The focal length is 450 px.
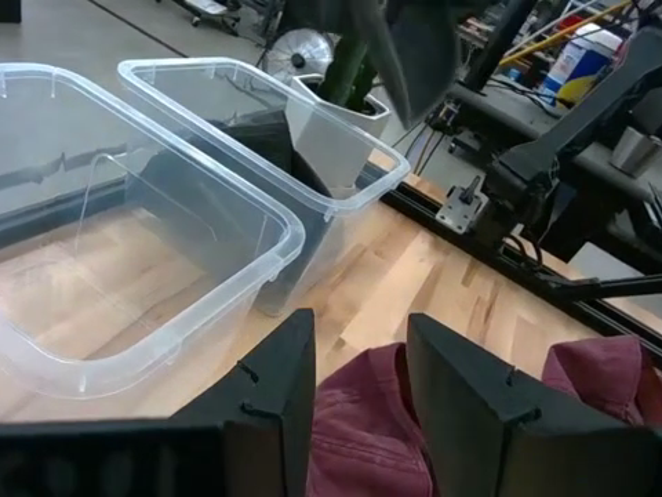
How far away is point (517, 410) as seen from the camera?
62 mm

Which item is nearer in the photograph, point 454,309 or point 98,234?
point 98,234

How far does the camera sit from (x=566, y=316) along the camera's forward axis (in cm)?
68.7

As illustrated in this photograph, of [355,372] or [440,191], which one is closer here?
[355,372]

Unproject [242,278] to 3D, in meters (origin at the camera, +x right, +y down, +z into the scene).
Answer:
(-0.051, 0.017, 0.253)

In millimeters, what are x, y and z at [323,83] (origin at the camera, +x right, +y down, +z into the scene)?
(-11, -221, 599)

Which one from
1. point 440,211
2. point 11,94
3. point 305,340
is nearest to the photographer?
point 305,340

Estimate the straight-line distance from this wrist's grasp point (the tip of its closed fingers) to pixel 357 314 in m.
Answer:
0.402

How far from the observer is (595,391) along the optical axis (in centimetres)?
48.6

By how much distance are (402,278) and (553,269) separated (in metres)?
0.340

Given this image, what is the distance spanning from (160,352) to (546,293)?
64.7 cm

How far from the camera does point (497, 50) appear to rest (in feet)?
3.455

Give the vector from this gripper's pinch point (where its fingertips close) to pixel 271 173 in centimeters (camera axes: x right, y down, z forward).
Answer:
(-5.6, -7.9, 24.3)

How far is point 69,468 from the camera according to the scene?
0.116 feet

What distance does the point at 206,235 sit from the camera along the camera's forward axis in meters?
0.396

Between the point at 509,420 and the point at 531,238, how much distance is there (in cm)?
83.1

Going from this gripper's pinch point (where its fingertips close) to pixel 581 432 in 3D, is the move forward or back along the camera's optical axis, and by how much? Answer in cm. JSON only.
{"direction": "back", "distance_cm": 6.2}

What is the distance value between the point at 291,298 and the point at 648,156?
830 millimetres

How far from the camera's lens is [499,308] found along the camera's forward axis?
0.635 m

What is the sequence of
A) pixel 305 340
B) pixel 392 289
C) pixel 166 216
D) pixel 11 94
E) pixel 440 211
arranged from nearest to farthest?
pixel 305 340 < pixel 11 94 < pixel 166 216 < pixel 392 289 < pixel 440 211

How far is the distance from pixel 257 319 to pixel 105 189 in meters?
0.190

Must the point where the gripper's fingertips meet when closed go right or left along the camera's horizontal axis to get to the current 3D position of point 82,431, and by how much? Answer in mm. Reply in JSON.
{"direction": "left", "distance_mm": 29}

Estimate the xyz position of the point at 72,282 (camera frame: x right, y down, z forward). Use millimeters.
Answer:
(-226, 30, 385)

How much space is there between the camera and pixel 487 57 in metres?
1.065

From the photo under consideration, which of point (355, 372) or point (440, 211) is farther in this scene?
point (440, 211)

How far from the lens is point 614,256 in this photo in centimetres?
95.3

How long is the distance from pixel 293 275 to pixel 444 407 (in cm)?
33.5
